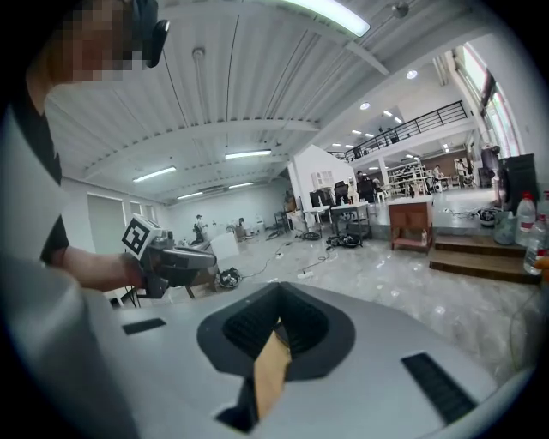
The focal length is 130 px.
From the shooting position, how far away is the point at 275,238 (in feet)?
14.745

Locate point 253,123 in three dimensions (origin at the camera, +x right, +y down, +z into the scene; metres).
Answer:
(-0.515, -1.819, 2.132)

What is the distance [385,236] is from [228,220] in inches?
185.67

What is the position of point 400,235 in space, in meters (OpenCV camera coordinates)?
(2.053, 0.310, 1.722)

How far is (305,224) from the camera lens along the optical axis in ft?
13.278

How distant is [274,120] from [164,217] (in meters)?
4.907

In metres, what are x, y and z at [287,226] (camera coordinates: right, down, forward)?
(0.301, 0.374, 5.052)

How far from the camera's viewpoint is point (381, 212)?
307.3 centimetres

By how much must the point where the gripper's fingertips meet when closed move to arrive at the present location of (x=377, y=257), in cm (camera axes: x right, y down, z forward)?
(147.6, 56.1, 153.6)

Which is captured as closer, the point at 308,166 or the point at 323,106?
the point at 323,106

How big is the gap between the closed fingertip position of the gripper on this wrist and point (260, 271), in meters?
2.399

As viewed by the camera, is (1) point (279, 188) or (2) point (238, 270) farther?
(1) point (279, 188)

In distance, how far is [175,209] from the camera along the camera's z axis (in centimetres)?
402.8

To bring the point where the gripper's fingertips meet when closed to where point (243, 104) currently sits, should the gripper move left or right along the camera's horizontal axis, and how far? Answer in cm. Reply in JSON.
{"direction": "left", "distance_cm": 59.5}

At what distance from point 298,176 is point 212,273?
11.956ft

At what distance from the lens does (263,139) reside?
2.949 meters

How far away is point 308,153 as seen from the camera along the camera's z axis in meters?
4.589

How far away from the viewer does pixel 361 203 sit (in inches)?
90.59

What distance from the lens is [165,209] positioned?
3874mm

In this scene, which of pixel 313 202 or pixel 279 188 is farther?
pixel 279 188

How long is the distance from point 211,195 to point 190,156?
6.499ft

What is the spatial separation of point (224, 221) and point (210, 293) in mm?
3193

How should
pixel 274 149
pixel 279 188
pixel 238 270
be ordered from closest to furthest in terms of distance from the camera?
pixel 238 270 < pixel 274 149 < pixel 279 188

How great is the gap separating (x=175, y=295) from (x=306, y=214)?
3917 mm

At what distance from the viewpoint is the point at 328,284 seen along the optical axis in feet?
4.771

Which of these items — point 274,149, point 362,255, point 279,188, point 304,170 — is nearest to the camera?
point 362,255

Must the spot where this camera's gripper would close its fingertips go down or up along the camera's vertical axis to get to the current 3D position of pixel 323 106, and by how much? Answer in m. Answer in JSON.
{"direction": "up", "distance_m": 2.290}
